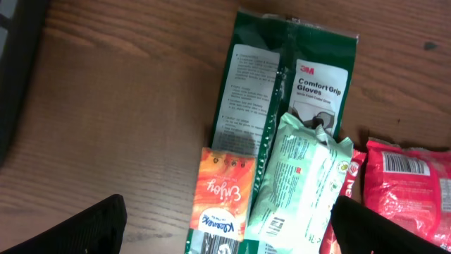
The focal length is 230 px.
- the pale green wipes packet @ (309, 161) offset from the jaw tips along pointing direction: 4.2 inches.
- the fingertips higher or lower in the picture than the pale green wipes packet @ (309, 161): Lower.
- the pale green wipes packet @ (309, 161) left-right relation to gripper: Right.
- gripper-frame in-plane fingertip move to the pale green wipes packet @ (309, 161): 3.0 inches right; 2.0 inches down.
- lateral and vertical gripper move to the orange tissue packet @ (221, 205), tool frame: 0.2 inches left; 3.1 inches down.
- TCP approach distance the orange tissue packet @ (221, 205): 3.1 inches.
